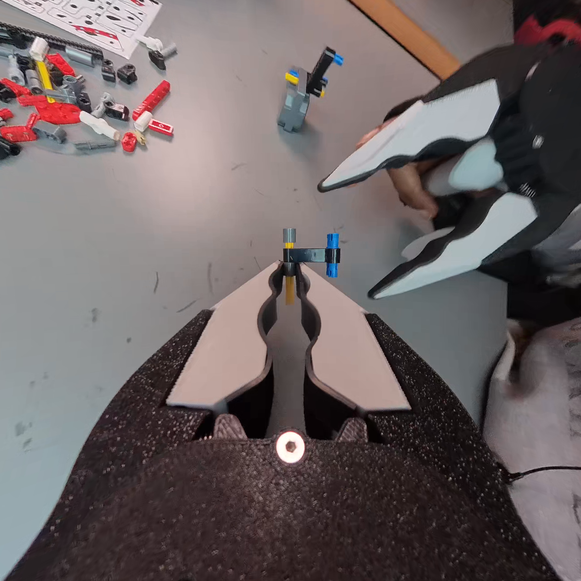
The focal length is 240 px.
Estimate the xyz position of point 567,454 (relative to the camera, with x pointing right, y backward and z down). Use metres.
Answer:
(0.189, -0.167, 0.112)

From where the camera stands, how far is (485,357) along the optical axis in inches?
9.42

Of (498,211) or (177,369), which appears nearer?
(177,369)

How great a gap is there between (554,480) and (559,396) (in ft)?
0.196

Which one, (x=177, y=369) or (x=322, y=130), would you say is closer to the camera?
(x=177, y=369)

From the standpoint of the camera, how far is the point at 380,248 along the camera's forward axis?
0.792 ft

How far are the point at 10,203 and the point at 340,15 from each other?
54.2 centimetres

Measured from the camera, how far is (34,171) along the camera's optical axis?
153mm

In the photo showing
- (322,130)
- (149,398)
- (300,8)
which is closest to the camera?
(149,398)

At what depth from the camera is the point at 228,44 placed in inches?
10.63

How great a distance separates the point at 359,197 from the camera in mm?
258

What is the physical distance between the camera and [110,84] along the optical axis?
7.71 inches

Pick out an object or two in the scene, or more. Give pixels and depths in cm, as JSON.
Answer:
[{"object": "grey table", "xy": [188, 220], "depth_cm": 17.8}, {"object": "small sub-assembly", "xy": [309, 254], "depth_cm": 13.8}]

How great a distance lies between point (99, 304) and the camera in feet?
0.457

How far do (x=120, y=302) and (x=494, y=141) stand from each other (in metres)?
0.239

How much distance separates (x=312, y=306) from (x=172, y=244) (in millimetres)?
119

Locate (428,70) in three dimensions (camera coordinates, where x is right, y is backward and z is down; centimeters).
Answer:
(25.7, -45.6, -41.1)

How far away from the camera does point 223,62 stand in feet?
0.841
